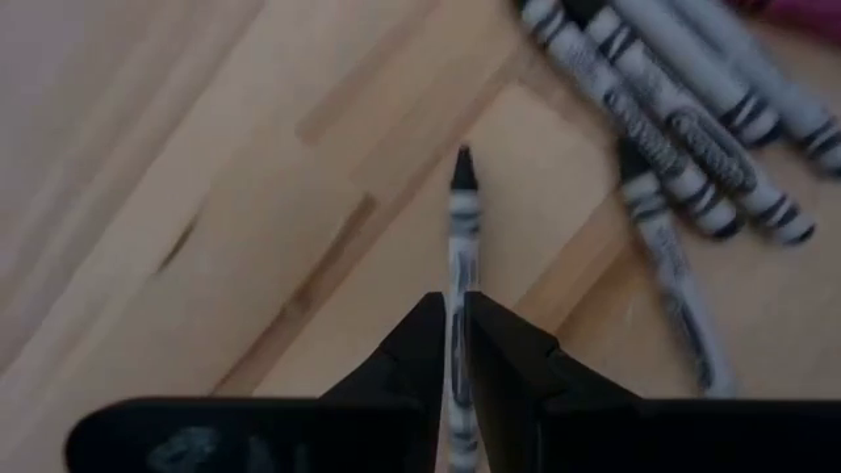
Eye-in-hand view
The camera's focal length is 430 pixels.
How far do I need to slide sideways to line up with the grey crayon at (647, 204), in mm? No need to be exact. Digits only. Count right as positive.

51

I'd like to know the vertical offset, gripper frame, from my fingers' line to the grey crayon at (647, 204). Answer in mm. No need to be exact. Digits only. Count down as positive.

-25

Where along the depth axis is the grey crayon at (647, 204), counting from the camera, in mm? No need to be exact. Digits only.

116

